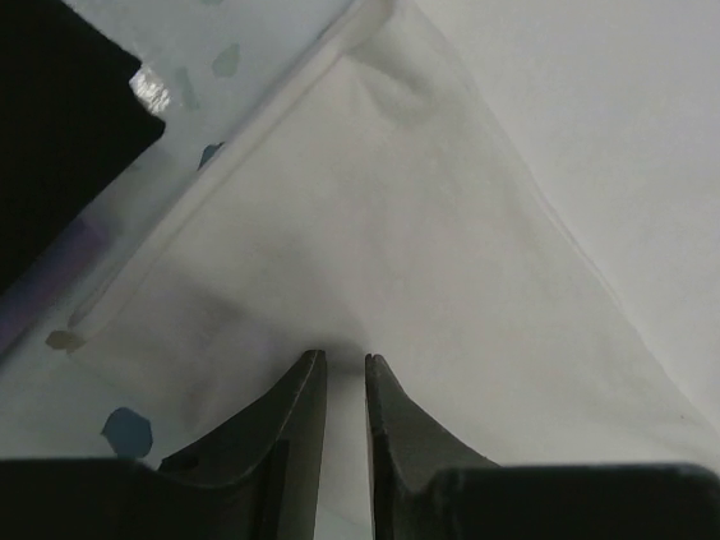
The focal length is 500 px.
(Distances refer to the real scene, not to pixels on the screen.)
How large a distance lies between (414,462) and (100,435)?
99 millimetres

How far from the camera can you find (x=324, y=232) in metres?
0.147

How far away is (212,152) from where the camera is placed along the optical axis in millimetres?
133

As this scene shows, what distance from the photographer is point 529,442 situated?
7.33 inches

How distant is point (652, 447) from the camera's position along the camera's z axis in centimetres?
21.2

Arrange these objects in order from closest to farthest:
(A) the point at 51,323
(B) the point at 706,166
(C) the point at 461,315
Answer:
(A) the point at 51,323 → (C) the point at 461,315 → (B) the point at 706,166

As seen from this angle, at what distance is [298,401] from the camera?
0.102 m

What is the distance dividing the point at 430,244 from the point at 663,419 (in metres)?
0.143

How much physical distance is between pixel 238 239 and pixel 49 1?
6.4 cm

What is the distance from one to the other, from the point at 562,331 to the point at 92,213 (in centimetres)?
15.8

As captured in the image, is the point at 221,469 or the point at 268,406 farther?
the point at 268,406

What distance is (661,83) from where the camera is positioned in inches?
7.24

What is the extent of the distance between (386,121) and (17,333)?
109 mm

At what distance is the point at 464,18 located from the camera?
152mm

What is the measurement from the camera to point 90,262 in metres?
0.122

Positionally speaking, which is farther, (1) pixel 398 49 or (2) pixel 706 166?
(2) pixel 706 166

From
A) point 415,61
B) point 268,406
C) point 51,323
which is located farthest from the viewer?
point 415,61

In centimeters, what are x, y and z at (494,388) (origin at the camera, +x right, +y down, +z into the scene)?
(4.8, 4.3, 17.6)

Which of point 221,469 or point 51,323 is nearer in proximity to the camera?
point 221,469

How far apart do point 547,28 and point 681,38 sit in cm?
6.3

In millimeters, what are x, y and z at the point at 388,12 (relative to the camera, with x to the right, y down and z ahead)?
(8, -74, 143)

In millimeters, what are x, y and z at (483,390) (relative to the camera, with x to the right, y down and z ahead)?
(44, 43, 174)

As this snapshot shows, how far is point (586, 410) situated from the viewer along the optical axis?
19.5 centimetres
